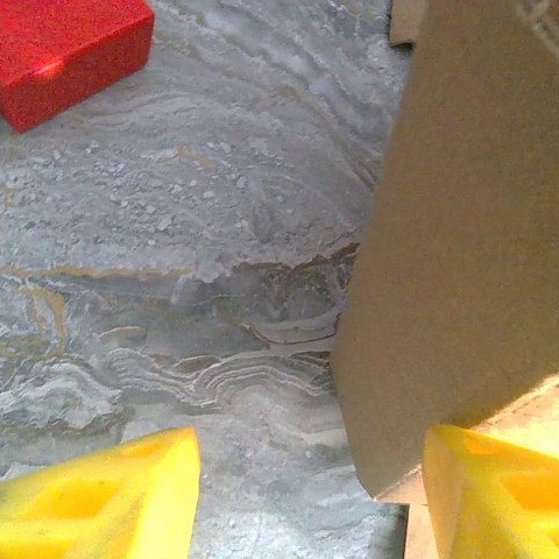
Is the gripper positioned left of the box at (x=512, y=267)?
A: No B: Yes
B
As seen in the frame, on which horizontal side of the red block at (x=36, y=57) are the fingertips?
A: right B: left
A
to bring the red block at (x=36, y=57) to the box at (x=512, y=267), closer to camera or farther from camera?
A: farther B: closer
B
